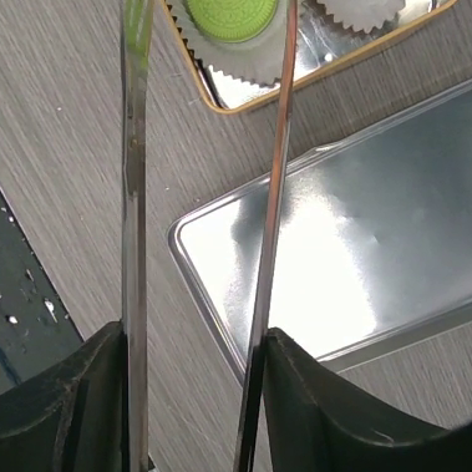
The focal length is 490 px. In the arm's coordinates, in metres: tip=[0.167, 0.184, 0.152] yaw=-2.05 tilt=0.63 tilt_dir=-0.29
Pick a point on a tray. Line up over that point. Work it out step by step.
Tray: at (422, 223)
Going straight down, the gripper lands at: (232, 245)
Offset right in the picture ≈ 0.104 m
Offset up in the picture ≈ 0.016 m
Picture right, in the arm's axes = (cos(yaw), sin(yaw)) = (cos(-2.05), sin(-2.05)) = (-0.461, -0.887)
Picture up, in the arm's axes = (-sin(yaw), cos(yaw)) = (0.887, -0.461)
Move = offset right × picture right + offset up × picture up = 0.104 × (-0.461, -0.887) + 0.016 × (0.887, -0.461) = (-0.034, -0.100) m
Goal = tip + move = (0.167, 0.184) + (-0.034, -0.100) = (0.133, 0.084) m
Length of the move = √((-0.034)² + (-0.100)²) = 0.106 m
Lined up before moving (within 0.02 m)? 0.106 ≥ 0.02, so no
